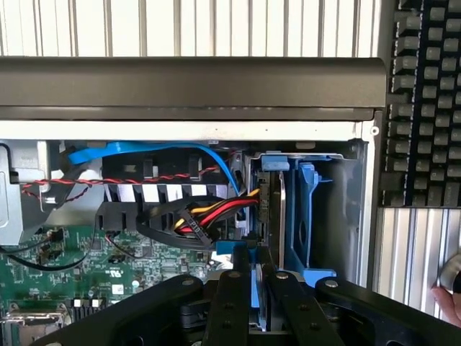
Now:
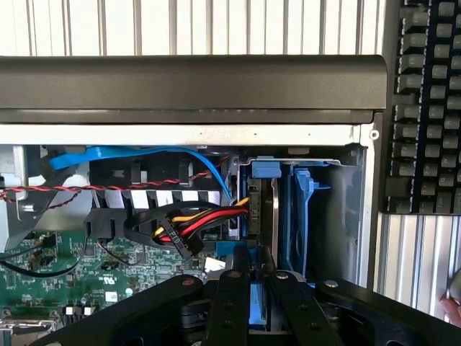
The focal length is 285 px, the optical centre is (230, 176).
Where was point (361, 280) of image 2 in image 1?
[362, 264]
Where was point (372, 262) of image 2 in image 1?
[372, 248]
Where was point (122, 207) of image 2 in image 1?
[133, 200]
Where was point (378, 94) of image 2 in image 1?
[378, 93]
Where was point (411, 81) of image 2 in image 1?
[405, 81]
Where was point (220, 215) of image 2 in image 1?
[233, 205]
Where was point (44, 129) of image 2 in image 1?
[68, 125]
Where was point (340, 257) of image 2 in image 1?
[341, 245]
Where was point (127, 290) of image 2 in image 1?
[134, 283]
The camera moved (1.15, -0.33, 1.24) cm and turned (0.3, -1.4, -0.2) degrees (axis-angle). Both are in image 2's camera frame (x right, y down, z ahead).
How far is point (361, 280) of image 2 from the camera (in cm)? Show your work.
Match in image 1: (362, 264)
Lens distortion: small
Without the rotation = (362, 264) rotated by (-0.3, 1.4, 0.2) degrees = (370, 267)
Shift in y = 267 - 280 = -13 px
Pixels from centre = 267 - 176 = 91 px
Depth = (focal length * move down - pixels from centre * move ahead) / shift = (285 * (-0.33) - 91 * 1.24) / (-13) = (-94.05 - 112.84) / (-13) = -206.89 / (-13) = 15.9 cm
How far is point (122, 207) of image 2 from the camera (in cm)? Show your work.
Match in image 1: (133, 200)
Lens distortion: small
Without the rotation = (133, 200) rotated by (-0.3, 1.4, 0.2) degrees = (141, 201)
Shift in x = 141 - 122 = 19 px
Pixels from centre = 141 - 230 = -89 px
Depth = (focal length * move right - pixels from centre * move ahead) / shift = (285 * 1.15 - (-89) * 1.24) / 19 = (327.75 - (-110.36)) / 19 = 438.11 / 19 = 23.1 cm
